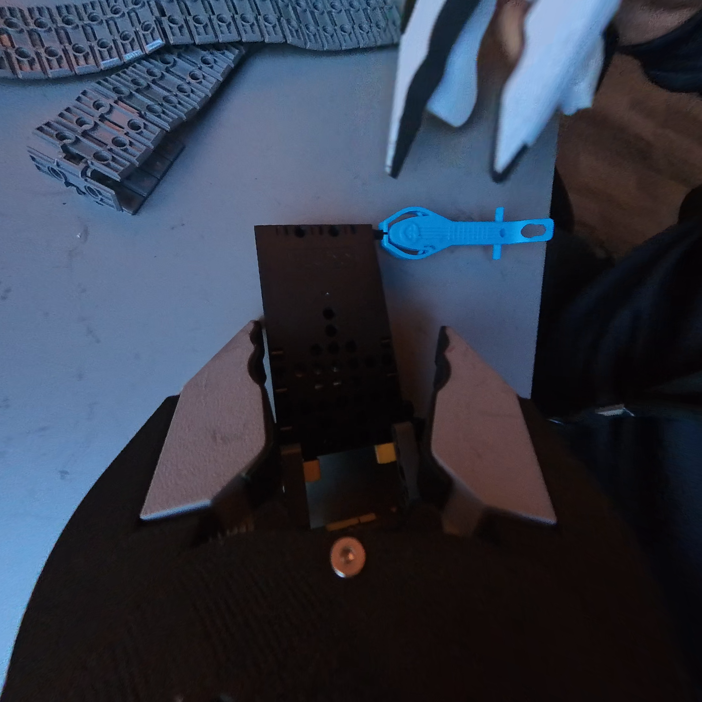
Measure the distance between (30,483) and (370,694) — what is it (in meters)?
0.161

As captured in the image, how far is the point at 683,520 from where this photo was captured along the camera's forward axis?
0.448ft

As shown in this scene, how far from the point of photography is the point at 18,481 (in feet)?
0.401

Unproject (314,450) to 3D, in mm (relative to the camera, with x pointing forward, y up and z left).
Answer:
(123, -41, 15)

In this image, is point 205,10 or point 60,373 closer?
point 60,373

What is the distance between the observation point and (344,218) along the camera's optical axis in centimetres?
17.1

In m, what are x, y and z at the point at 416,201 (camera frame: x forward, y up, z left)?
(0.183, 0.093, -0.041)

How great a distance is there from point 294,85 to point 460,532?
236 millimetres

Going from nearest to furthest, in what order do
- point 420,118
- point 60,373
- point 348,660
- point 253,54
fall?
point 348,660
point 60,373
point 420,118
point 253,54

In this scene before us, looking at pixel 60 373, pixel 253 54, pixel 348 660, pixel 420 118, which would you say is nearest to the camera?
pixel 348 660

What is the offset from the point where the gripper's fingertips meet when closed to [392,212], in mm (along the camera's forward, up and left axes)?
(26, 69, -25)

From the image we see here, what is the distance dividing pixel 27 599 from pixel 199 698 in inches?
5.78

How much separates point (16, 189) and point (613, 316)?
331 mm

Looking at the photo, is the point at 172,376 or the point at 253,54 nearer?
the point at 172,376

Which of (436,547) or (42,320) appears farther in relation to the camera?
(42,320)

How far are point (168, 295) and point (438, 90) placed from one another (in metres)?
0.178

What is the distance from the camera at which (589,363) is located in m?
0.185

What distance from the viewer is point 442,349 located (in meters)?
0.117

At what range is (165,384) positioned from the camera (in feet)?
0.456

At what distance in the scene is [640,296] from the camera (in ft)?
0.587

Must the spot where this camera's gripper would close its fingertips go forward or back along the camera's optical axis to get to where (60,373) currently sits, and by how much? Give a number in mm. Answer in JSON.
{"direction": "back", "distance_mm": 21}

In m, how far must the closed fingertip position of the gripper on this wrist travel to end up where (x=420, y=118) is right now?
0.112

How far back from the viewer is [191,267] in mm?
149

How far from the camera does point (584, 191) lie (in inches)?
44.61

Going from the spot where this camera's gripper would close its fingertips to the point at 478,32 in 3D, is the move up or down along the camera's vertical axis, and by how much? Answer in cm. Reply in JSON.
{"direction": "up", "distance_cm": 15.1}

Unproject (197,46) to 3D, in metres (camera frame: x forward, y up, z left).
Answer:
(0.159, 0.165, 0.083)

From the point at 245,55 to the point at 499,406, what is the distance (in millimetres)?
234
